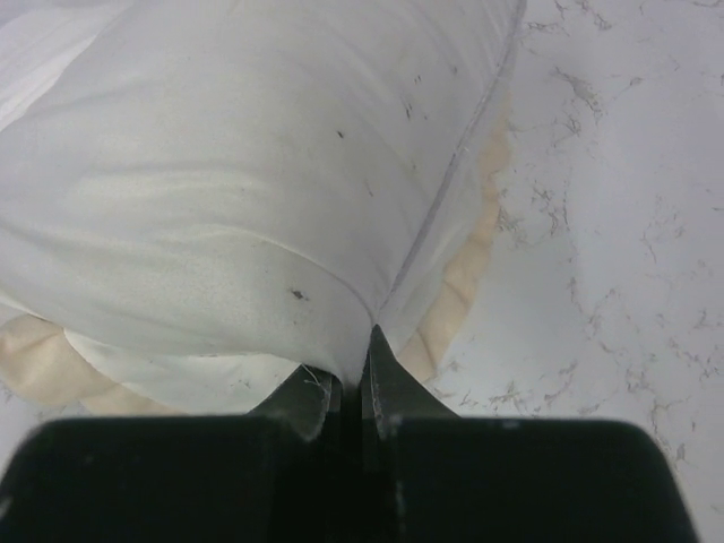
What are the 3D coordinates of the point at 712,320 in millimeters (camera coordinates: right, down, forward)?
(278, 38, 345)

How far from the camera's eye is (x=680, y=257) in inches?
14.35

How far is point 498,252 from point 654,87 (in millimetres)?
221

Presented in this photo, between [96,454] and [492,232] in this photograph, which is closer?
[96,454]

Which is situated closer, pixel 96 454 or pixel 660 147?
pixel 96 454

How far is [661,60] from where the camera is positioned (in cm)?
42.1

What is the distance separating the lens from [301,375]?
0.100 meters

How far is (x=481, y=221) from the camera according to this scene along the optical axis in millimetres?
397

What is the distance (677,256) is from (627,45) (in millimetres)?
222

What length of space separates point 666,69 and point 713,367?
10.99 inches

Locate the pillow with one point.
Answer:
[227, 170]

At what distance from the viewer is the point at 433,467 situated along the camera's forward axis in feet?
0.106

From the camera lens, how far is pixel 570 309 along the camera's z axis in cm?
37.0

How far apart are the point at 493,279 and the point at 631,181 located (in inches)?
6.01

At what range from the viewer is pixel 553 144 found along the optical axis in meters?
0.418

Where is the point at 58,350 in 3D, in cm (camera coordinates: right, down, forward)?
(-18.7, 4.8, 27.2)

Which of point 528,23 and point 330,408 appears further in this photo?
point 528,23

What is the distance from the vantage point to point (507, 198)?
41.2 centimetres
